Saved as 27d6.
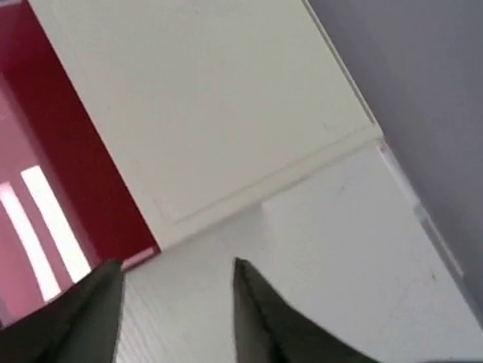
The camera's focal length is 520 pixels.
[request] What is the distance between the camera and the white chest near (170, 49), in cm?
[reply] Approximately 28.7 centimeters.
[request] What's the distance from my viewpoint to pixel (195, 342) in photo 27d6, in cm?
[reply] Approximately 40.6 centimeters.
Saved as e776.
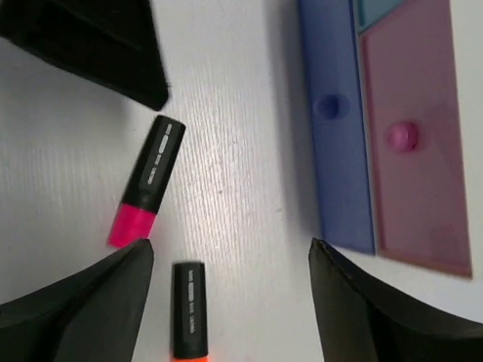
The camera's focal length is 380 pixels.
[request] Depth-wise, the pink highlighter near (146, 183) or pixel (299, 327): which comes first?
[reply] The pink highlighter near (146, 183).
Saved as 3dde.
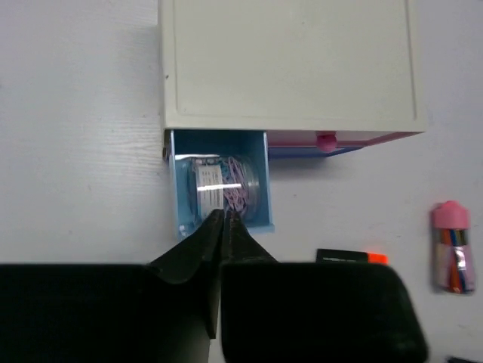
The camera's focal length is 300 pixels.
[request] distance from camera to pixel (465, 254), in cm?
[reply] Approximately 41.8 centimeters.
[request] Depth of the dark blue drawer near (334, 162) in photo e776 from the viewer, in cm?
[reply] Approximately 30.3 centimeters.
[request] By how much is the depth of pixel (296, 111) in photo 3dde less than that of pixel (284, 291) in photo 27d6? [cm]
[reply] 22.4 centimeters.
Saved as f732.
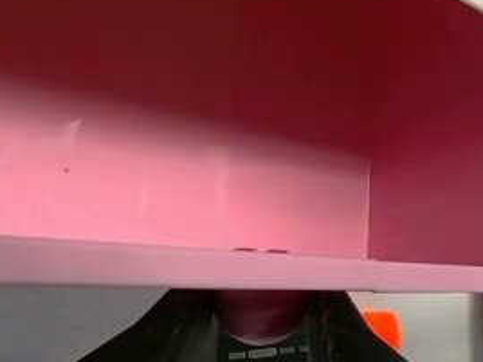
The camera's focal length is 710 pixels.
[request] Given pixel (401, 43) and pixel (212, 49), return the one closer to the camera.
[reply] Pixel (212, 49).
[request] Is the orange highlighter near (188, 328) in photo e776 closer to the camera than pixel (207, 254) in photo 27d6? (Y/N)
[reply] Y.
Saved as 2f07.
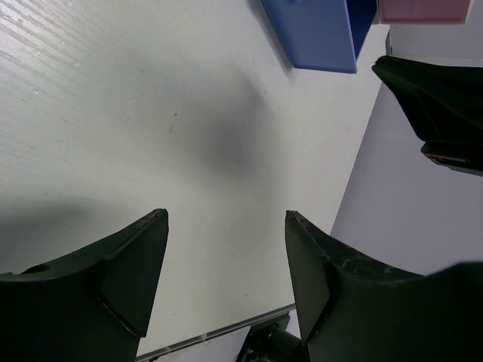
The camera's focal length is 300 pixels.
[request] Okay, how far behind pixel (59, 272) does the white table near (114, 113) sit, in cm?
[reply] Approximately 11.9 centimeters.
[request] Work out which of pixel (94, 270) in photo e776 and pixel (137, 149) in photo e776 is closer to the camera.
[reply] Pixel (94, 270) in photo e776.
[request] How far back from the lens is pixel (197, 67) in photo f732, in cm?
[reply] Approximately 16.8 centimeters.
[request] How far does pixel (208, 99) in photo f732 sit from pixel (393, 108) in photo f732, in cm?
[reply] Approximately 6.2 centimeters.
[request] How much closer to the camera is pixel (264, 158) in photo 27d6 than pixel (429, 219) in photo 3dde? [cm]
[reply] 16.5 centimeters.
